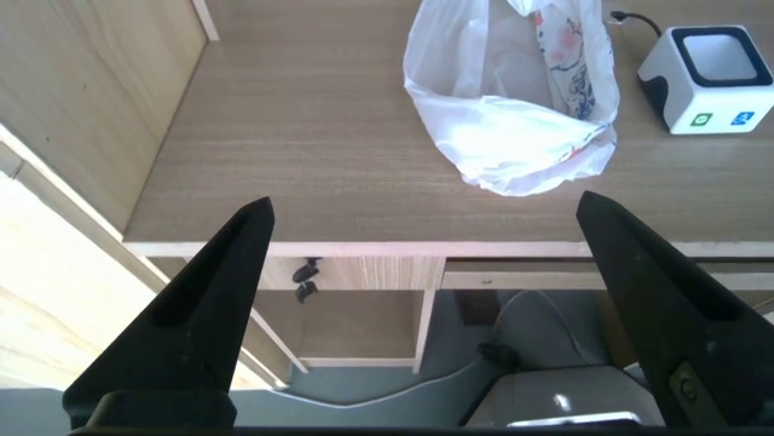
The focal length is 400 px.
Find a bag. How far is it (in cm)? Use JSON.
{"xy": [512, 89], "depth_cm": 48.2}
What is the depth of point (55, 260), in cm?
38.5
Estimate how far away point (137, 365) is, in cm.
7.3
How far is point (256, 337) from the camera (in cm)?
74.1
